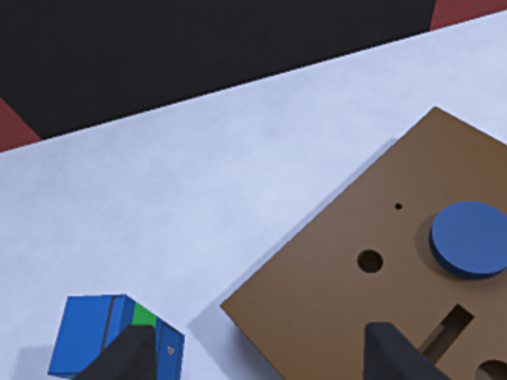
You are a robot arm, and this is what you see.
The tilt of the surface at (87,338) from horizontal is 0°.
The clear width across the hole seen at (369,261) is 15 mm.
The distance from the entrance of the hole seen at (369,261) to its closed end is 16 mm.
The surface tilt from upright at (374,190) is 90°.
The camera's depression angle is 56°.
